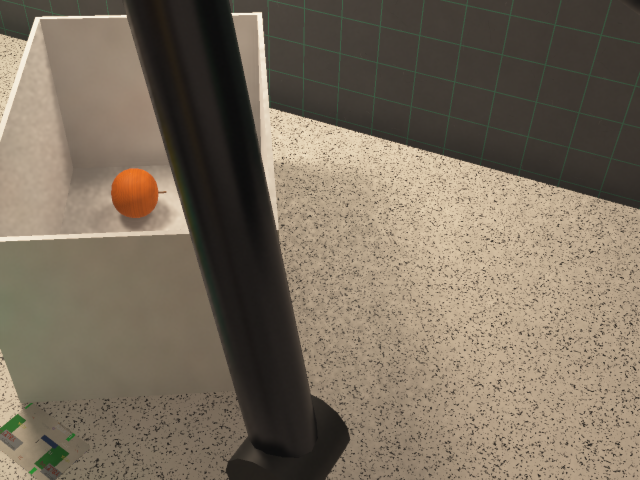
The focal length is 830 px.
**Give me the range from the camera to point (256, 95).**
1044 mm

**is point (377, 342) closer than 400 mm to the camera**
no

**Please report the distance between the lens and point (183, 14).**
359 mm

**Which is more close to camera, point (493, 249) or point (236, 361)?**
point (236, 361)

**Point (267, 19) — depth?**
1156 mm

